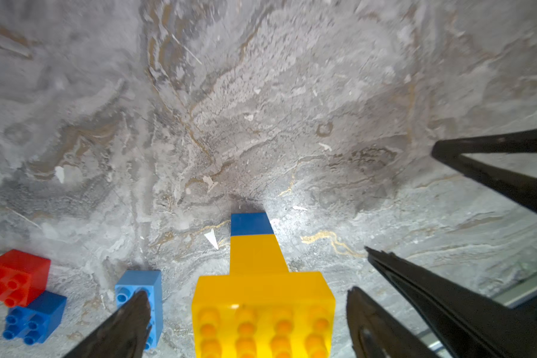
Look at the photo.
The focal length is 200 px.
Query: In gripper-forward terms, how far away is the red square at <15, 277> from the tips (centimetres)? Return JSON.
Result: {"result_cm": 4.7}
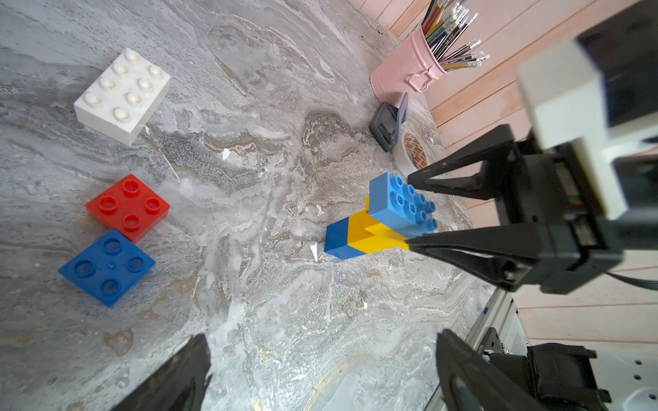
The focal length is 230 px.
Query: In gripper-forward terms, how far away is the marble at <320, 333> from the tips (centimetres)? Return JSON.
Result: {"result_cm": 9.3}
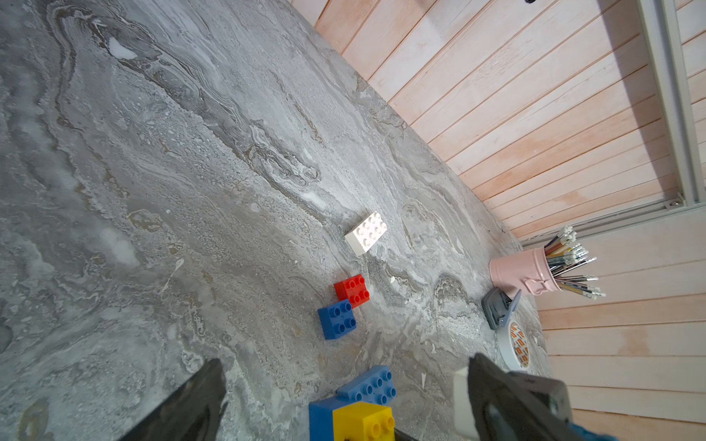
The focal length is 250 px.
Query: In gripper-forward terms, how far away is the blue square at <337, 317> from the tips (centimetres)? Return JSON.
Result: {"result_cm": 12.9}
